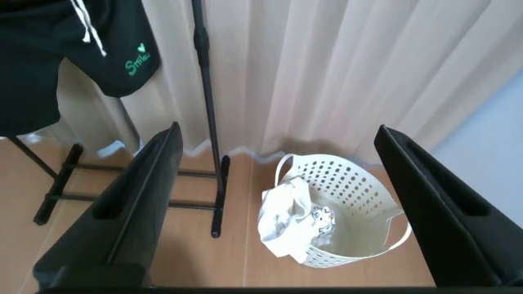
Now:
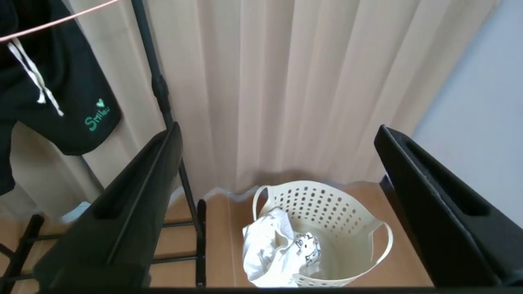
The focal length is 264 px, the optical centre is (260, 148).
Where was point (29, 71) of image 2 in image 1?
[77, 8]
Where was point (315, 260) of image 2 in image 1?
[328, 233]
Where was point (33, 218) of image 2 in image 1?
[73, 147]
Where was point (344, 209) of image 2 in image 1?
[366, 190]
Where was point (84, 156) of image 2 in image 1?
[122, 99]
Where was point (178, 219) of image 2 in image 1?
[202, 170]
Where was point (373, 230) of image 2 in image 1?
[392, 216]
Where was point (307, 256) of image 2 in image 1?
[321, 229]
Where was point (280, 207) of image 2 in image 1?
[302, 176]
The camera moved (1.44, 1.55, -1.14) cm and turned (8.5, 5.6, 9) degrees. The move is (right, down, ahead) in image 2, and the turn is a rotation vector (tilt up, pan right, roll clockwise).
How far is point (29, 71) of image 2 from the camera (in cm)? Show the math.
Same point in image 1: (77, 8)
Lens distortion: small
Corrected for the turn = (77, 8) rotated by (-8.5, -5.6, -9) degrees = (31, 78)
Disparity in y = 78 - 71 = 7 px, too small to triangulate
Depth: about 56.8 cm
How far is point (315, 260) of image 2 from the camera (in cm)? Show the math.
Same point in image 1: (328, 233)
Lens distortion: small
Corrected for the turn = (328, 233) rotated by (-8.5, -5.6, -9) degrees = (320, 266)
Disparity in y = 266 - 260 = 6 px, too small to triangulate
Depth: about 94.5 cm
